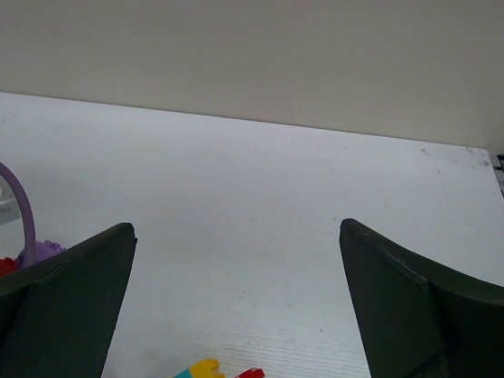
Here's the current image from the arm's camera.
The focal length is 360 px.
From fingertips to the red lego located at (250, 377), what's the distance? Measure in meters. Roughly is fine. I estimate 0.26 m.
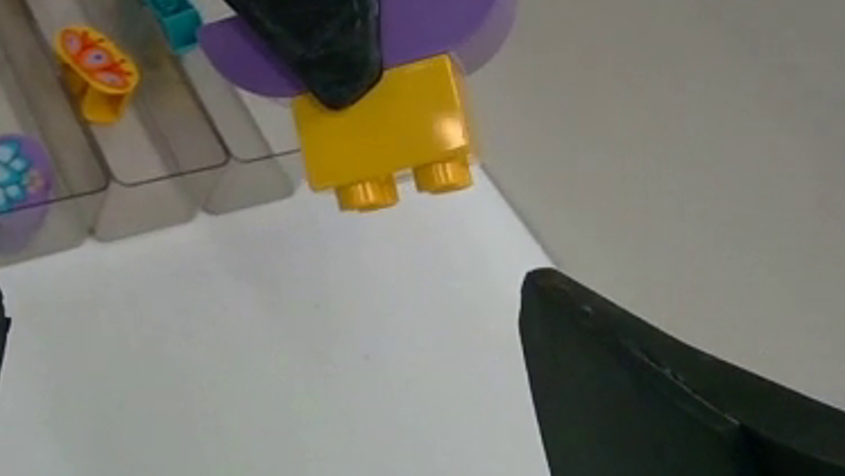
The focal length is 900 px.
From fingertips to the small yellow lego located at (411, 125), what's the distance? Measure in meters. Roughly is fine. I estimate 0.04 m.
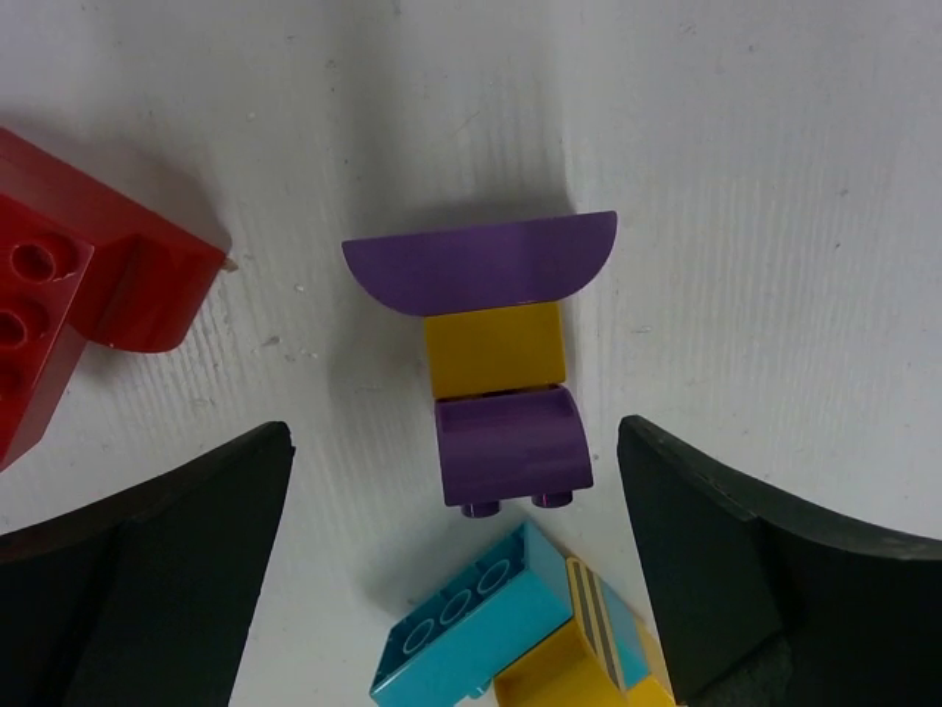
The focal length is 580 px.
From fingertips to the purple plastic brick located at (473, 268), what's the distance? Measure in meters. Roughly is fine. I estimate 0.04 m.
